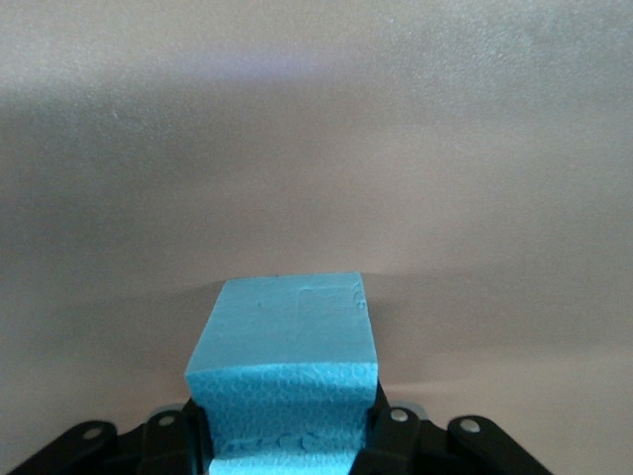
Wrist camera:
Measured in 3D, the distance from the spot at pixel column 169, row 35 to the blue cube at column 288, row 382 is 12.4 cm.
The blue cube at column 288, row 382 sits 11.2 cm from the camera.
From the viewpoint of this photo, the spot at pixel column 304, row 159 is 15.0 cm away.
Comparing how far the spot at pixel column 72, row 309 and the spot at pixel column 169, row 35 are from the camera, the farther is the spot at pixel column 72, row 309.
The spot at pixel column 534, row 376 sits 18.6 cm from the camera.
The distance from the camera to the spot at pixel column 559, row 286 is 16.8 cm.
Of the spot at pixel column 596, row 143 and the spot at pixel column 308, row 337, the lower depth value goes to the spot at pixel column 308, row 337.
The 3D distance between the spot at pixel column 596, row 143 and the spot at pixel column 304, row 159 comes to 11.2 cm.
